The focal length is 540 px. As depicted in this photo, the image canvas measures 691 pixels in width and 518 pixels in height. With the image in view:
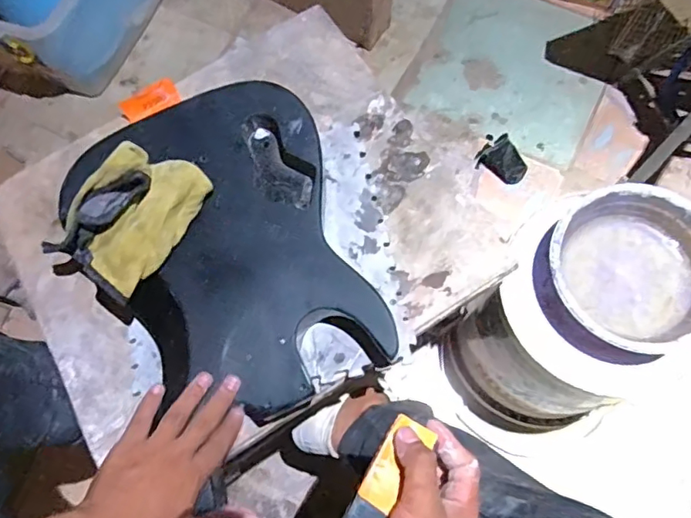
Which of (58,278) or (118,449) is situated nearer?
(118,449)

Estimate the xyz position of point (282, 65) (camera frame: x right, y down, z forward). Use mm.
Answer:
(-84, -258, 716)

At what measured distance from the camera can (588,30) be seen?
1144 mm

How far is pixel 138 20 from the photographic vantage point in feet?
3.971

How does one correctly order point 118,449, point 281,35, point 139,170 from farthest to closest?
point 281,35
point 139,170
point 118,449

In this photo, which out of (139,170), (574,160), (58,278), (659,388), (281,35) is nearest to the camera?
(139,170)

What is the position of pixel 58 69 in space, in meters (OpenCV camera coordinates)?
(-0.583, -0.384, 1.094)

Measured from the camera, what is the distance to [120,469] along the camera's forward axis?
446mm

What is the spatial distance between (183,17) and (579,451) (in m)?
1.251

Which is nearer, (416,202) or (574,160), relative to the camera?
(416,202)

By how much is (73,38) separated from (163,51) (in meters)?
0.206

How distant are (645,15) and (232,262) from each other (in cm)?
97.4

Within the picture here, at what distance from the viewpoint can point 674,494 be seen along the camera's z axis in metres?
0.913

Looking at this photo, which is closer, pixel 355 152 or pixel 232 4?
pixel 355 152

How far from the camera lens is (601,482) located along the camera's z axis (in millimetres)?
931

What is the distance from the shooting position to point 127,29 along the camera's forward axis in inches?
47.11

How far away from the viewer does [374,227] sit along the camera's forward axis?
625 millimetres

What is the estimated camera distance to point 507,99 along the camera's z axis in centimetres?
116.9

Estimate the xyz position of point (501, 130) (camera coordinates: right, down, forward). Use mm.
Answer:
(329, -270, 1133)

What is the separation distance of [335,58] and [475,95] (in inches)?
21.78

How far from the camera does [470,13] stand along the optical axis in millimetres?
1223

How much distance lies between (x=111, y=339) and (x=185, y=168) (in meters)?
0.211

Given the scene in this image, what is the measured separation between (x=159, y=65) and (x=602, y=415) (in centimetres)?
117.6
